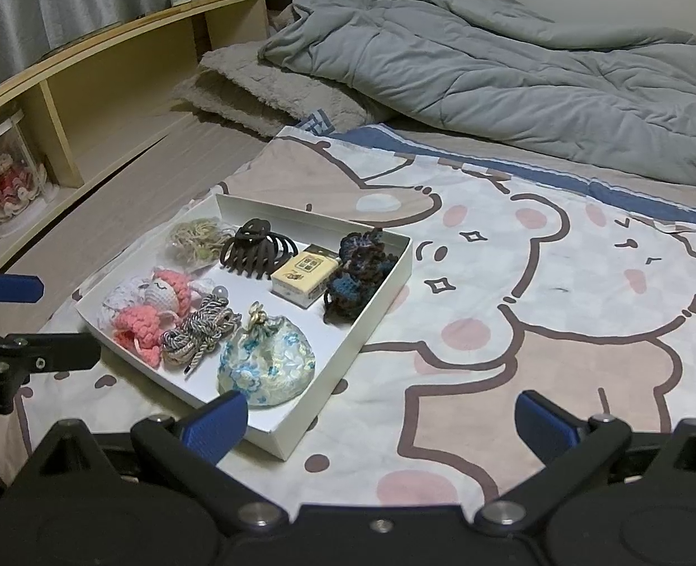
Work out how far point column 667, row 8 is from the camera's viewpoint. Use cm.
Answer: It's roughly 69.5 centimeters from the lens.
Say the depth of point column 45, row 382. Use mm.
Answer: It's 378 millimeters away.
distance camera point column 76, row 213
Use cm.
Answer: About 70.3 centimeters.
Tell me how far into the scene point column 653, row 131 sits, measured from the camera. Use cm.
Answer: Depth: 59.1 centimeters.
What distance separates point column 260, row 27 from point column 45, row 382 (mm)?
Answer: Straight line: 1106 millimeters.
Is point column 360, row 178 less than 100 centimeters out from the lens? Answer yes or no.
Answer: yes
